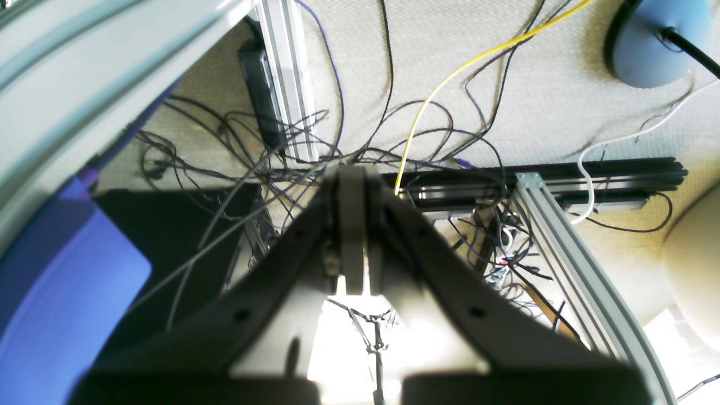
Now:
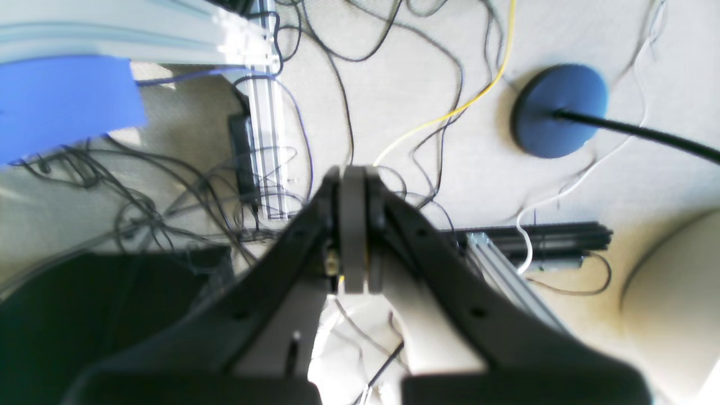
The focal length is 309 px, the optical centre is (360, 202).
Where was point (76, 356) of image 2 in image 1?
[139, 309]
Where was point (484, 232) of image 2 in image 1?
[537, 171]
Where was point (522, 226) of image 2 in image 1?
[584, 163]
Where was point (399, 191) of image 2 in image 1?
[444, 128]
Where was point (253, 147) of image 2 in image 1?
[273, 86]
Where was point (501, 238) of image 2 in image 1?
[557, 179]
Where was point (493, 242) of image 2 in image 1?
[546, 184]
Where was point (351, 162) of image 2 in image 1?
[389, 96]
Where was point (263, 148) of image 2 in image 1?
[285, 88]
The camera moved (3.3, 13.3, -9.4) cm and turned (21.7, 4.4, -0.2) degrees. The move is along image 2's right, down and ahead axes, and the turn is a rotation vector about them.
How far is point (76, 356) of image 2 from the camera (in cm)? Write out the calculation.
Same point in image 1: (139, 309)
Lens distortion: small
With the camera's turn undone = (139, 309) rotated by (-21.7, -4.4, 0.2) degrees = (35, 483)
Shift in y = 483 - 356 = 127 px
Pixels from centre = 483 - 202 = 281 px
Depth = (focal length × move down - pixels from centre × move ahead) / shift = (309 × 13.3 - 281 × (-9.4)) / 127 = (4109.7 - (-2641.4)) / 127 = 6751.1 / 127 = 53.2 cm
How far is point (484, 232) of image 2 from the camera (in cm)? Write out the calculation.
Same point in image 1: (537, 171)
Lens distortion: small
With the camera's turn undone = (537, 171) rotated by (-21.7, -4.4, 0.2) degrees = (512, 290)
Shift in y = 290 - 232 = 58 px
Pixels from centre = 290 - 202 = 88 px
Depth = (focal length × move down - pixels from centre × move ahead) / shift = (309 × 13.3 - 88 × (-9.4)) / 58 = (4109.7 - (-827.2)) / 58 = 4936.9 / 58 = 85.1 cm
